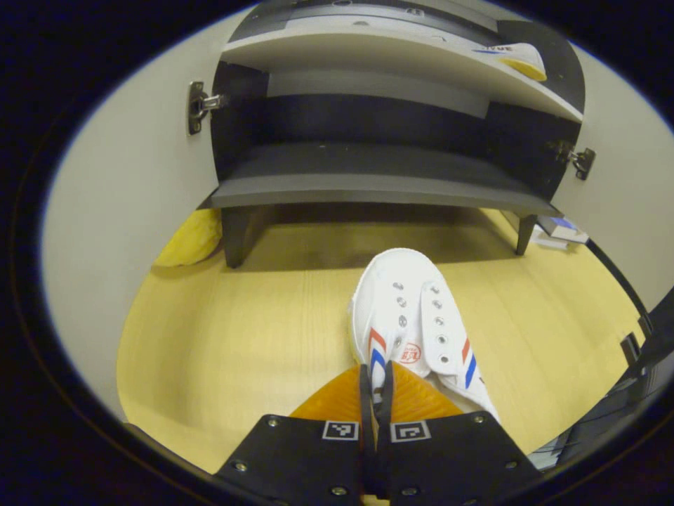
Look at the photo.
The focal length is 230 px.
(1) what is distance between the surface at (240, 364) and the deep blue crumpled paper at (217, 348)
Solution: Not found
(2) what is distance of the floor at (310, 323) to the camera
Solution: 23.1 cm
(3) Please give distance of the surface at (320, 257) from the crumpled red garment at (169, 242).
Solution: Not in the image
